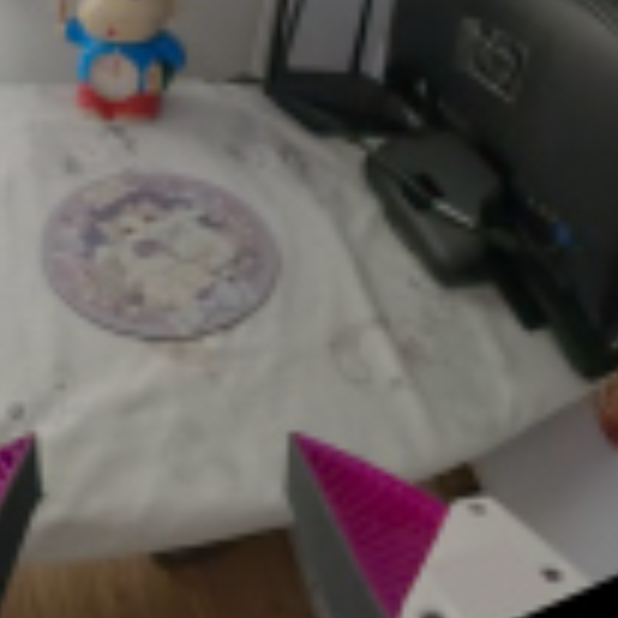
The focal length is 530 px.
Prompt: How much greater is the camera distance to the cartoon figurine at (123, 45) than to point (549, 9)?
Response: Approximately 0.122 metres.

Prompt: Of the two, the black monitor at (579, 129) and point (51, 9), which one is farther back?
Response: Point (51, 9).

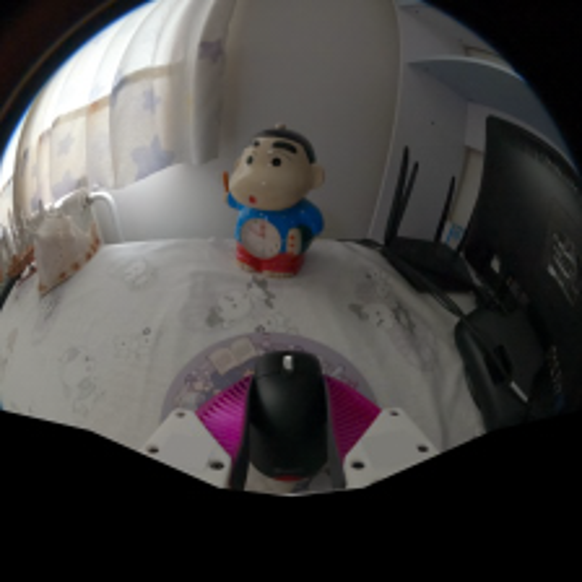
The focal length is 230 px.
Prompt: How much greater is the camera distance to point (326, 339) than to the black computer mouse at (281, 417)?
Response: Approximately 0.167 metres.

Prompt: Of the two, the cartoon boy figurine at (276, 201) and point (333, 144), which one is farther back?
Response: Point (333, 144).

